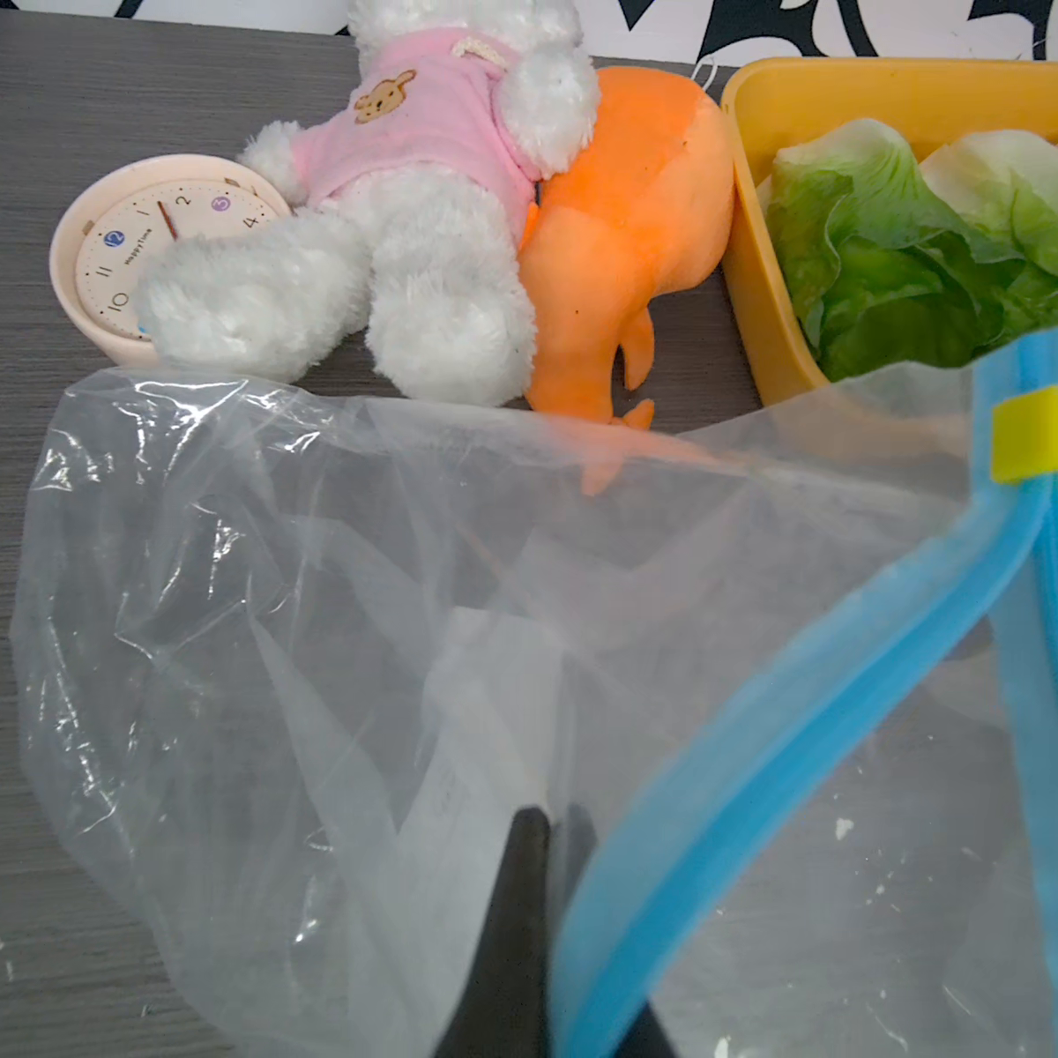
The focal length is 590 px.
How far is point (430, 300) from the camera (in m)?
0.224
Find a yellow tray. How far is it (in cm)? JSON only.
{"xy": [791, 100], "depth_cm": 38.4}
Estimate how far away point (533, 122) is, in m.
0.278
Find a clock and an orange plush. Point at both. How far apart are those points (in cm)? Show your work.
Clock: at (180, 196), depth ≈ 33.3 cm
Orange plush: at (632, 226), depth ≈ 30.2 cm
Offset in the image plane ≈ 25.2 cm
Depth offset = 33.3 - 30.2 = 3.1 cm
Straight-line distance = √(offset in the image plane² + depth offset²) = √(25.2² + 3.1²) = 25.4 cm
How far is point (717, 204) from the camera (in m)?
0.321
